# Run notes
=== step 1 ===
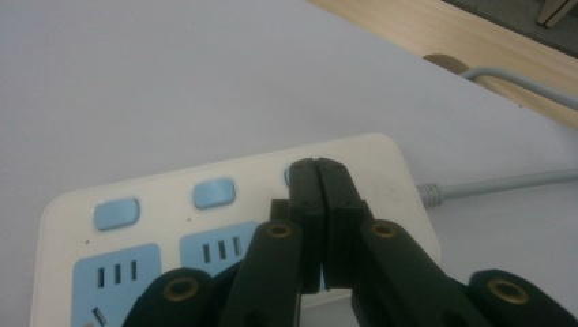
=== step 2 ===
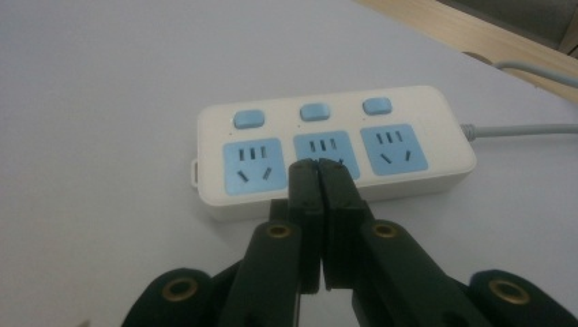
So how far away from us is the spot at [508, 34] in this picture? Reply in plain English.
32.5 centimetres or so.
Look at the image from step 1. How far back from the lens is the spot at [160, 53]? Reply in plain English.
I'd estimate 20.6 centimetres.
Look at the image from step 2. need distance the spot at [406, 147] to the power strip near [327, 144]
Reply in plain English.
4.9 centimetres or so.
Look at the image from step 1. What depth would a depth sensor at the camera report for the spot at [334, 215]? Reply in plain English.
Looks like 7.7 centimetres.
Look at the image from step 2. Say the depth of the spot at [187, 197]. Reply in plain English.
It's roughly 19.2 centimetres from the lens.
